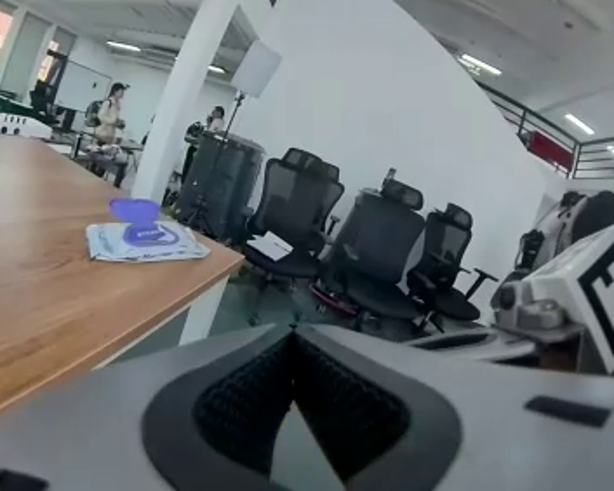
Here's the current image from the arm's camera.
Which one's further back, the pack at 148,242 or pixel 296,220? Answer in JSON.
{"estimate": "pixel 296,220"}

Please tell me the depth of pixel 307,202 as seen from the camera. Measure in metres. Answer in JSON.
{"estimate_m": 2.05}

Determine whether pixel 336,188 or pixel 98,134 is closer to the camera. Answer in JSON.
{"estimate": "pixel 336,188"}

distance from camera to pixel 348,134? Measure in metres. Answer in JSON.
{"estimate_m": 2.73}

Is pixel 477,2 nearer to the camera than pixel 265,114, or the other way round? Answer in JSON.
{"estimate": "pixel 265,114"}

Not the pixel distance, the real one: how far is the pack at 148,242 from pixel 336,188? Measure in metres. Answer in JSON.
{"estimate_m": 2.18}

